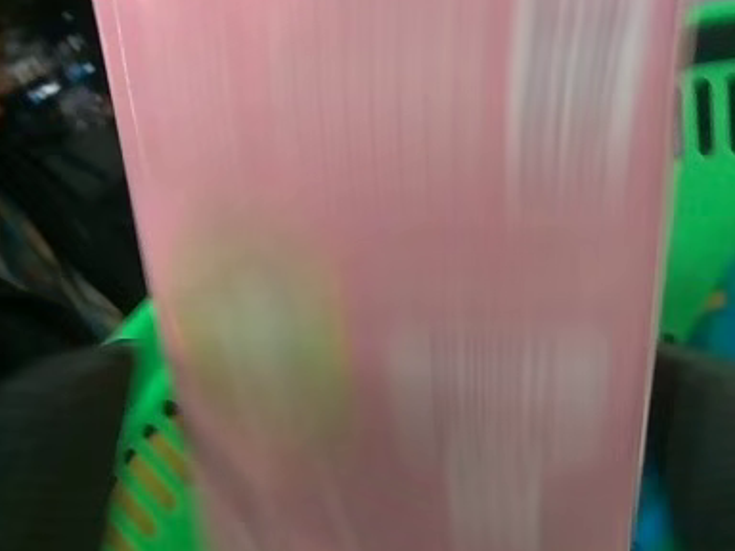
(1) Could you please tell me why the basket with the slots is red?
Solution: The basket with the slots is actually bright green, not red.
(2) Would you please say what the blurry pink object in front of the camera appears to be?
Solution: It appears to be a pink box or package with blurred printing on it.
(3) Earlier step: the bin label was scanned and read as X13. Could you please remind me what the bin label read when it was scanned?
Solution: X13
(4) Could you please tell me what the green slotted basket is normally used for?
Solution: Holding or carrying items
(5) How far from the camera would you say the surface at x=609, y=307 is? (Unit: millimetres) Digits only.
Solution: 75
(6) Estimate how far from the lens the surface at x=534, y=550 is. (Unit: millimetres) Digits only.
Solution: 85
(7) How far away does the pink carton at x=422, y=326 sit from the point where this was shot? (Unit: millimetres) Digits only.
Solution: 76
